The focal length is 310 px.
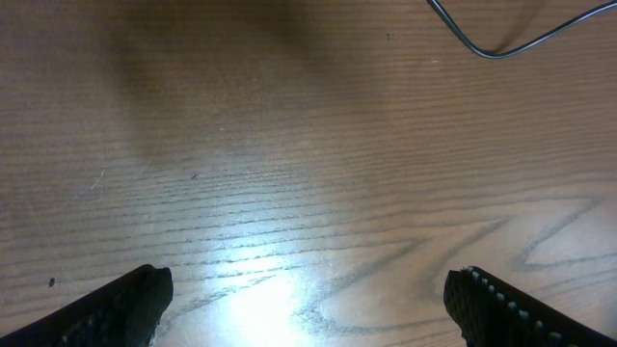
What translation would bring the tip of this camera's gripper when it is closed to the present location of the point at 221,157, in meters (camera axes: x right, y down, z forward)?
(-0.051, -0.043, 0.089)

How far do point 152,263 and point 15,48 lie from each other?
127mm

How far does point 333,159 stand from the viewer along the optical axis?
0.205 metres

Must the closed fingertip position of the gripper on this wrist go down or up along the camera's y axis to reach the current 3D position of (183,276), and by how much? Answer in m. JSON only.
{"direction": "down", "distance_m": 0.029}

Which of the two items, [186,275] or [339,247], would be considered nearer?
[186,275]

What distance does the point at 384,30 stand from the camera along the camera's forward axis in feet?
0.643

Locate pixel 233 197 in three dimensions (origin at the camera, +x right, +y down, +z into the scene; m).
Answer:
(-0.047, 0.014, 0.191)

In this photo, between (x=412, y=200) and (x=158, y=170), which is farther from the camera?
(x=412, y=200)

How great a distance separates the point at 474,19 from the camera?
0.213 metres

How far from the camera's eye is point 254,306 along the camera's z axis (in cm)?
21.1

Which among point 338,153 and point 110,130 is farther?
point 338,153

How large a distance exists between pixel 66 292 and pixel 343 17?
0.226 m

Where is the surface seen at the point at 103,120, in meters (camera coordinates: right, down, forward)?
(-0.109, -0.028, 0.163)

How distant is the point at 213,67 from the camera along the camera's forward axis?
0.173 meters

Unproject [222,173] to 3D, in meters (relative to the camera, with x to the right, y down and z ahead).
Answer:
(-0.053, 0.000, 0.186)

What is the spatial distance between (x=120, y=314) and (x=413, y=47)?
20.7 cm

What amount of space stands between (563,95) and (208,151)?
27.6cm

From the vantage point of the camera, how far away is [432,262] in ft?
0.810

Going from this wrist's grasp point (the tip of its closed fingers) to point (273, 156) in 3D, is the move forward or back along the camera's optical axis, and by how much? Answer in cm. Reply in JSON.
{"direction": "forward", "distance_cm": 9.7}

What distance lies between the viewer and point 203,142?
0.179 metres

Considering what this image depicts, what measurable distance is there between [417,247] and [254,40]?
186mm

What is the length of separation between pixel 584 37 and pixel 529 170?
0.362ft

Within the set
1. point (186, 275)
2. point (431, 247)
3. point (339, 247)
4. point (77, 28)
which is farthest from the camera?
point (431, 247)

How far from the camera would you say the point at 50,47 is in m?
0.150

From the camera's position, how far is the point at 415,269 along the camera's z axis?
243 mm

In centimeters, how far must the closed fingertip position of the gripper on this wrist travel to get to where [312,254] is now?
12.2

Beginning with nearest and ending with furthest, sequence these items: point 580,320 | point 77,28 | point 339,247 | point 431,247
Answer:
point 77,28 → point 339,247 → point 431,247 → point 580,320
